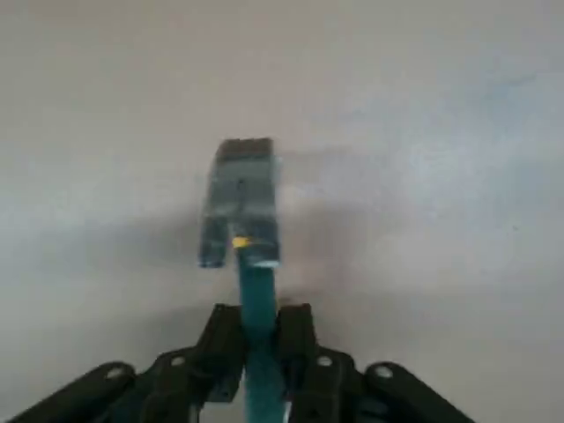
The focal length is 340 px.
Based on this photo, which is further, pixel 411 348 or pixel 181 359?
pixel 411 348

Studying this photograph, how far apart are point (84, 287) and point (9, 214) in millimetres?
67

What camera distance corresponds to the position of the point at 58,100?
0.207 m

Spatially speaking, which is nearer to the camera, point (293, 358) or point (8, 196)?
point (293, 358)

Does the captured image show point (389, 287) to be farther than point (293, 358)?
Yes

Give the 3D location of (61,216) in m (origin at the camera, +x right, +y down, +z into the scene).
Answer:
(-0.138, 0.001, 0.209)

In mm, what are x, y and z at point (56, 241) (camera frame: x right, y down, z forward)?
(-141, 17, 209)

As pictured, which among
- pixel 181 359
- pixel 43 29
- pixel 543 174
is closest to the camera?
pixel 181 359

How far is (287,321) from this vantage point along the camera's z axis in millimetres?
126

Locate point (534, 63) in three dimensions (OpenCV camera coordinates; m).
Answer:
(0.134, -0.082, 0.182)

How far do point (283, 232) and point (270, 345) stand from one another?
0.264 feet

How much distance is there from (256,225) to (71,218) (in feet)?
0.517

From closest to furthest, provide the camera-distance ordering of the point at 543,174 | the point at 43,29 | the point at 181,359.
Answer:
the point at 181,359 < the point at 543,174 < the point at 43,29

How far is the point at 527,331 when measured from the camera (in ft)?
0.606

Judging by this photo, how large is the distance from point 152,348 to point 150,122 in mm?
136

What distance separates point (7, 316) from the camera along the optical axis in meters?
0.213

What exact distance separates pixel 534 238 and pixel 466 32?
118 mm

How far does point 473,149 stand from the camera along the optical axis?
0.185 m

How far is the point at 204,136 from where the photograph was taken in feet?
0.653

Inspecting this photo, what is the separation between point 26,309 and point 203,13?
8.32 inches

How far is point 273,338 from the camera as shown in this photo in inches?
4.91

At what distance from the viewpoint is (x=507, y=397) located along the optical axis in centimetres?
18.6

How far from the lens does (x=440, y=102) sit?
187 mm
